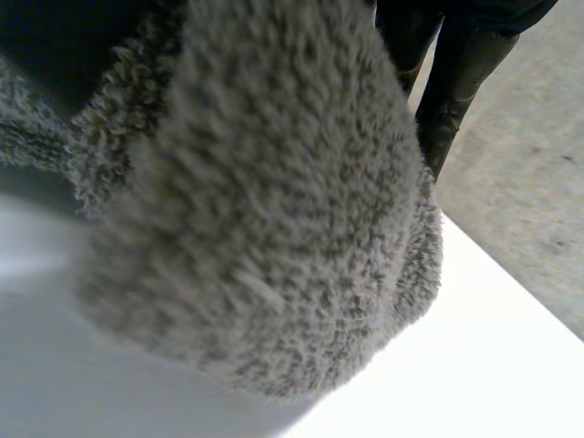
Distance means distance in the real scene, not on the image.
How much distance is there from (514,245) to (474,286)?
0.243 metres

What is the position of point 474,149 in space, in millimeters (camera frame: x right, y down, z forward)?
(289, -104, 554)

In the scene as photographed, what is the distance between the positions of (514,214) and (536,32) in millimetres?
261

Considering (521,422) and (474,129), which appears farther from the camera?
(474,129)

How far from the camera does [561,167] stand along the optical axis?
1.624ft

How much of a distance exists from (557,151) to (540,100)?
0.076 meters

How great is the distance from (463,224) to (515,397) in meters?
0.395

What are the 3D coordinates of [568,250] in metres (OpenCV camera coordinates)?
(0.389, 0.048, 0.494)

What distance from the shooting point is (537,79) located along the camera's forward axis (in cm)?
50.7

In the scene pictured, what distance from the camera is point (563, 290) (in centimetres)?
50.0

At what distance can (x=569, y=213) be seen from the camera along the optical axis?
492mm

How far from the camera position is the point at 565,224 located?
0.496 meters

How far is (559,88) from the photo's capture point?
49.3cm

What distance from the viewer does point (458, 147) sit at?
0.567 meters

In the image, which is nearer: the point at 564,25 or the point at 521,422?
the point at 521,422

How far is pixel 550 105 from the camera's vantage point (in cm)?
49.9

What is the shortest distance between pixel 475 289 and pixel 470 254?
0.433ft

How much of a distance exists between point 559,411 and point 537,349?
85 millimetres

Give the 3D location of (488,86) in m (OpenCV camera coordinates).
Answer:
(0.303, -0.197, 0.541)

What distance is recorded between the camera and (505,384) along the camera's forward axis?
217 mm
